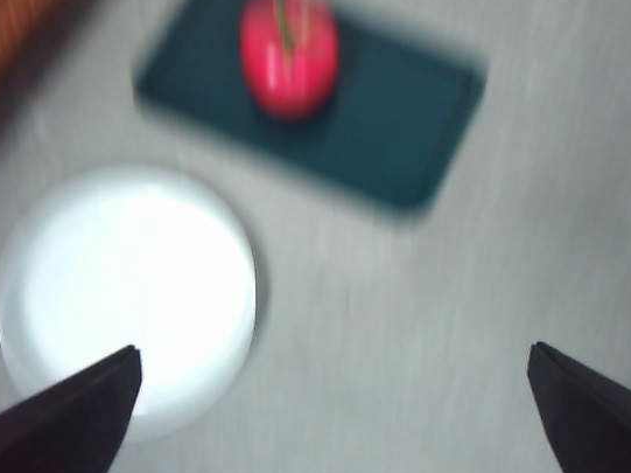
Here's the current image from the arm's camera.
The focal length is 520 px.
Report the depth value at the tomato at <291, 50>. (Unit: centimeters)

about 36.8 cm

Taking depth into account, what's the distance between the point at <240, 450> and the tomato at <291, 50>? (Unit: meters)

about 0.288 m

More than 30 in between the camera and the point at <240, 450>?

no

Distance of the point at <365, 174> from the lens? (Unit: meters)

about 0.421 m

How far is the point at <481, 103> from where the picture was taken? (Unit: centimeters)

about 43.7 cm

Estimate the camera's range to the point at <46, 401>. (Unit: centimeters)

about 9.6 cm

